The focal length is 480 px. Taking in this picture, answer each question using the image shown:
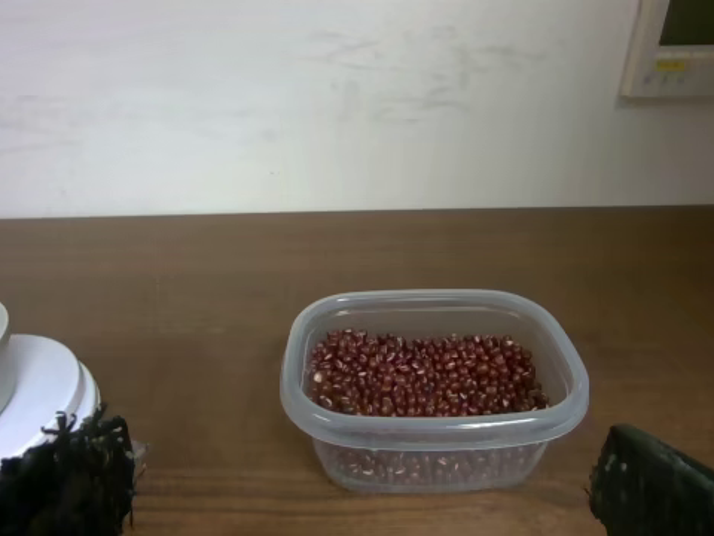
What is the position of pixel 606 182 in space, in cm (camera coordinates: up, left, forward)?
(11.3, -32.8, 62.3)

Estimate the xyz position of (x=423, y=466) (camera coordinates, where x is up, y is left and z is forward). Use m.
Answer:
(-0.103, -0.035, 0.250)

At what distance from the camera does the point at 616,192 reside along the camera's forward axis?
0.630 metres

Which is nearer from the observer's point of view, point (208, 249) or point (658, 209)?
point (208, 249)

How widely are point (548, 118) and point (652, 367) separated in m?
0.338

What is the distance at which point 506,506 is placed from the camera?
0.871 feet

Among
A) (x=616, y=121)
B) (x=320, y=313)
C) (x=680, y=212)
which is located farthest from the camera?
(x=680, y=212)

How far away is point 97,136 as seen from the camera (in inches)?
22.91

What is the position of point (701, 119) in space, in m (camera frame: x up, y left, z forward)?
(0.184, -0.428, 0.583)

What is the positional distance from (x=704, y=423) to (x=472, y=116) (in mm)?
401

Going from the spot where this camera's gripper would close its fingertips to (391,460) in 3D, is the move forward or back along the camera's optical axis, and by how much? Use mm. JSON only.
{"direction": "forward", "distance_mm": 153}

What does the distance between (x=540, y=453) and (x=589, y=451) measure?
63 mm

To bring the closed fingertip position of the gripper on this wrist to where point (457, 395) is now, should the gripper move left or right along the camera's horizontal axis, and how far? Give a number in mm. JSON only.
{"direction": "right", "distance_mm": 58}

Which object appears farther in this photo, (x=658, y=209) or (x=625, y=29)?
(x=658, y=209)

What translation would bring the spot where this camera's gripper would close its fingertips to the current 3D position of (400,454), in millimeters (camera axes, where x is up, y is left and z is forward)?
(-60, -20, 149)

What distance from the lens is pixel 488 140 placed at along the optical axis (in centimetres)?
59.4

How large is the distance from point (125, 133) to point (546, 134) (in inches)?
20.13

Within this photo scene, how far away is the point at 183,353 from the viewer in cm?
38.8

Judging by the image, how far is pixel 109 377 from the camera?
364 mm

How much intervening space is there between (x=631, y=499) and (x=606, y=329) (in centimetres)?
36.0

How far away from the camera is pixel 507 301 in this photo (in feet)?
1.014

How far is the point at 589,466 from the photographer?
0.287 metres

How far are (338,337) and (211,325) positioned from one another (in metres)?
0.159

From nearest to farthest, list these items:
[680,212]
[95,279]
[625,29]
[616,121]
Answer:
[95,279]
[625,29]
[616,121]
[680,212]

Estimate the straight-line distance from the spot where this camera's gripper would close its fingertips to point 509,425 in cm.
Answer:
15.2

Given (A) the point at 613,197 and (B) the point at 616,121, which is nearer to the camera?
(B) the point at 616,121

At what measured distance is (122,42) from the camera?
1.748ft
